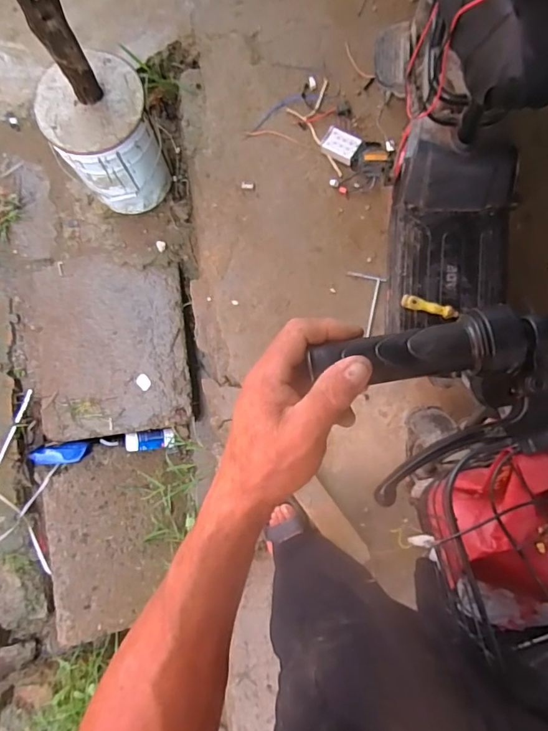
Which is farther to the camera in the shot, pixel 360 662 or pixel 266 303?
pixel 266 303

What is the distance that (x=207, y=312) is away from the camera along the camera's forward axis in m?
1.423

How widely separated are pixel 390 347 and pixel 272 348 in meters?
0.078

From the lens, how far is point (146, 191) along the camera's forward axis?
1.480 metres

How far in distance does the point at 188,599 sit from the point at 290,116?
1423 millimetres

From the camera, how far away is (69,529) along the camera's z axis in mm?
1571

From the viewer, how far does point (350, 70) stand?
4.602ft

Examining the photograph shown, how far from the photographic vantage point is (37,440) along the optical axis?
160.8cm

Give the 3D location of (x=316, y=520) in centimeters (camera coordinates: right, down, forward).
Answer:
(11.7, 42.4, 130.4)

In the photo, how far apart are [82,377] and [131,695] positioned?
1.412 meters

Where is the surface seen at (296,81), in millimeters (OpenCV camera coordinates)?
(68, -844, 1415)

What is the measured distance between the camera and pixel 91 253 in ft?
5.322

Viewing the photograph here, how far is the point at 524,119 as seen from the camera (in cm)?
127.9

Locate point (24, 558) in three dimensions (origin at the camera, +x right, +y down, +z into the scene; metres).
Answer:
(-0.835, 0.647, 1.593)

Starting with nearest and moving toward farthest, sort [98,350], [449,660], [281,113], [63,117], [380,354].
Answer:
1. [380,354]
2. [449,660]
3. [63,117]
4. [281,113]
5. [98,350]

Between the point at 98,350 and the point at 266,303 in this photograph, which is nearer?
the point at 266,303

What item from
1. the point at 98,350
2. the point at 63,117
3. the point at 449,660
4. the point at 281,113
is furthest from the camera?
the point at 98,350

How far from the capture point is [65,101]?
124.5cm

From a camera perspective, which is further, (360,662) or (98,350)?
(98,350)

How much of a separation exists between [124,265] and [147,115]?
49.4cm

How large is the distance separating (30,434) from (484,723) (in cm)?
157.4

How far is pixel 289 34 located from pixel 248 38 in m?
0.127

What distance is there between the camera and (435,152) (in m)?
0.997
